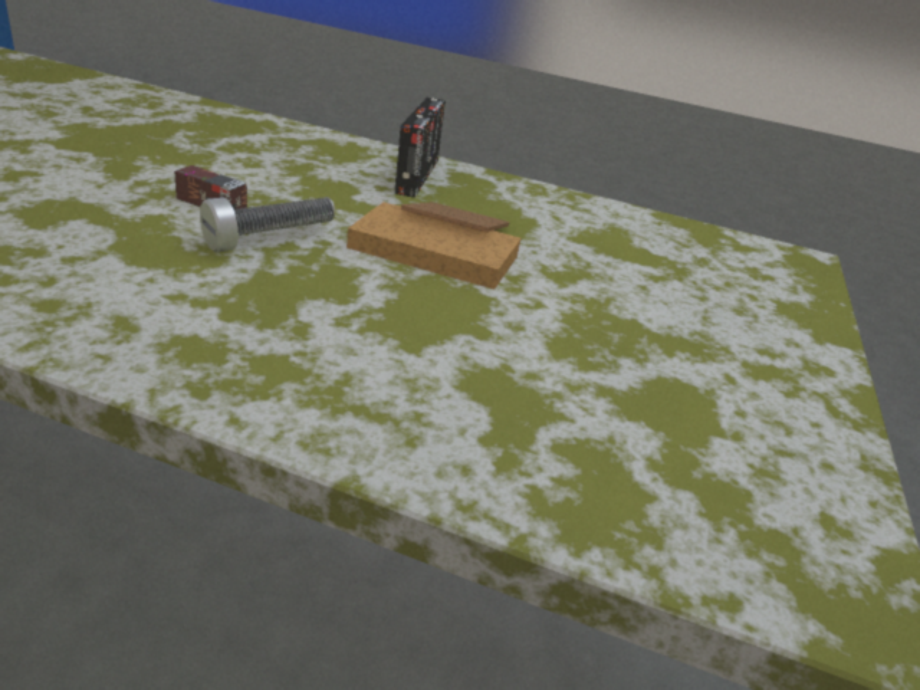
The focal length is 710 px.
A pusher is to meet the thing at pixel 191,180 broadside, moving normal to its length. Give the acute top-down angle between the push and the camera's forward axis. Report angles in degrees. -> 25
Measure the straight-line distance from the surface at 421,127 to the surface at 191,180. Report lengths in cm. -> 20.2
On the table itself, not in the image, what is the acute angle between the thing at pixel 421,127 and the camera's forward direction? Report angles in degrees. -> 4
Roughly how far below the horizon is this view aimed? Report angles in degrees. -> 32
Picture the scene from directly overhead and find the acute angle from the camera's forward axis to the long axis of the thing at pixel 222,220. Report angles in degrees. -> 47
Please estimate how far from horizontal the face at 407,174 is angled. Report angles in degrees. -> 90
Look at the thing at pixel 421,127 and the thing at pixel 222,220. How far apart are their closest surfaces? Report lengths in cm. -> 10.7
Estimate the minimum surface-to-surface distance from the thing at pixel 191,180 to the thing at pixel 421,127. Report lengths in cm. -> 14.2
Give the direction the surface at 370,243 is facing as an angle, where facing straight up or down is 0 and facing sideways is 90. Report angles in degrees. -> 89
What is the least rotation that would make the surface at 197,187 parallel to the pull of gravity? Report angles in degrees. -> 1
